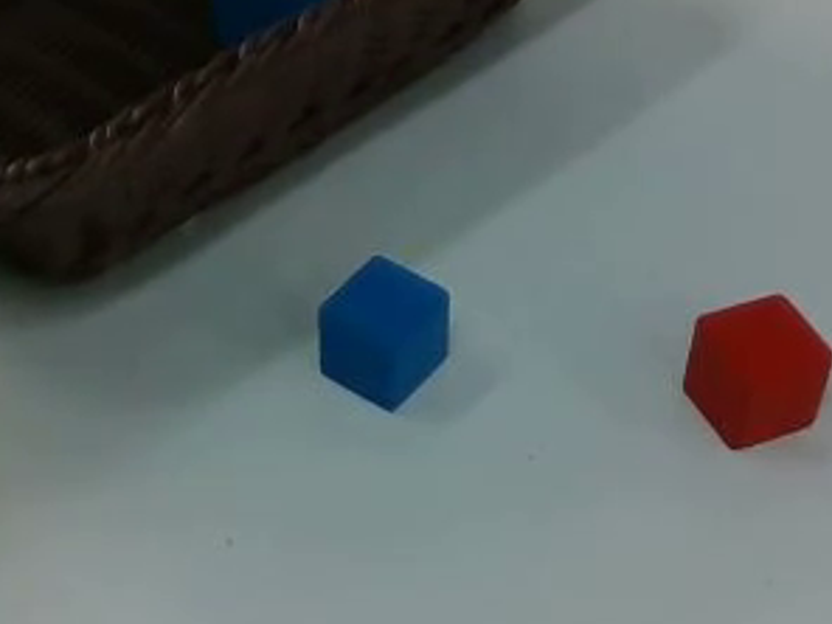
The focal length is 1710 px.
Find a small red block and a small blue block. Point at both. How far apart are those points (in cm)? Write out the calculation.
Small red block: pixel (757, 366), depth ≈ 48.2 cm
Small blue block: pixel (383, 324), depth ≈ 50.1 cm
Difference in the image plane ≈ 10.4 cm
Depth difference = 50.1 - 48.2 = 1.9 cm
Straight-line distance = √(difference in the image plane² + depth difference²) = √(10.4² + 1.9²) = 10.6 cm
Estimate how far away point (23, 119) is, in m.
0.602
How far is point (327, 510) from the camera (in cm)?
49.2
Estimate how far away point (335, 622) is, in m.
0.467
